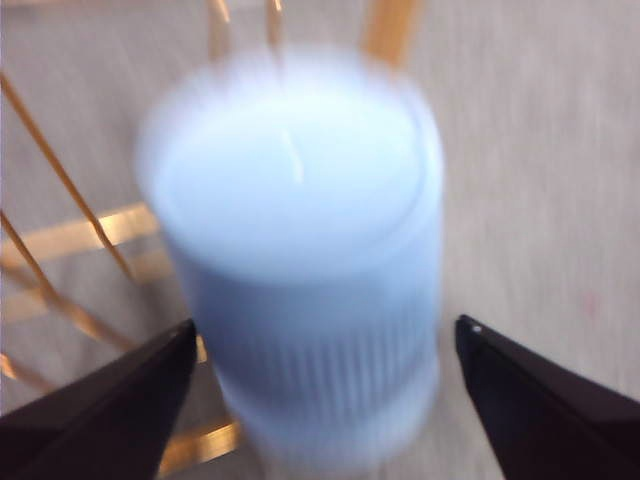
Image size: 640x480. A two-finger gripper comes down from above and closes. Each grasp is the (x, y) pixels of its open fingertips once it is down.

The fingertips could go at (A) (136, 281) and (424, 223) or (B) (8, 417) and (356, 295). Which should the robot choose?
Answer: A

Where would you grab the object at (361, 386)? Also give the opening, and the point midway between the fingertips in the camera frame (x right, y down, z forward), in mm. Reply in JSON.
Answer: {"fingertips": [[131, 308], [436, 239]], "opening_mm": 80, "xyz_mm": [-8, 8, 116]}

